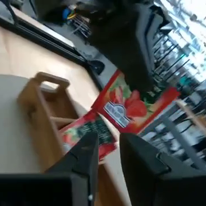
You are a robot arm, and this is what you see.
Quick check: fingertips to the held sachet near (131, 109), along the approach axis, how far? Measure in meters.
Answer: 0.096 meters.
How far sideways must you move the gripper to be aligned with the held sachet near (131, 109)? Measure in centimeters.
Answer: Right 3.5 centimeters.
